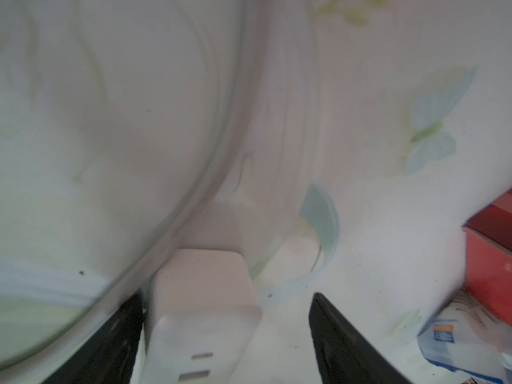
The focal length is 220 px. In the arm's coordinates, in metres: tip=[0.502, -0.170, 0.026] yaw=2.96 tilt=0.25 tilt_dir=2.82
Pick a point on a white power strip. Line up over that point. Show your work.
White power strip: at (204, 312)
Spot straight below the gripper: (228, 307)
Error right in the picture ≈ -0.011 m
Error up in the picture ≈ 0.022 m (measured parallel to the ground, though from here the point appears below the landing spot)
Picture right, in the arm's axes = (cos(yaw), sin(yaw)) = (cos(2.96), sin(2.96)) = (-0.984, 0.181)
Picture up, in the arm's axes = (-sin(yaw), cos(yaw)) = (-0.181, -0.984)
Move = error right · picture right + error up · picture up = -0.011 · (-0.984, 0.181) + 0.022 · (-0.181, -0.984) = (0.007, -0.024) m
Target = tip + move = (0.502, -0.170) + (0.007, -0.024) = (0.509, -0.194) m
Distance to move = √(0.007² + (-0.024)²) = 0.025 m
Already lined up (within 0.02 m)? 0.025 ≥ 0.02, so no
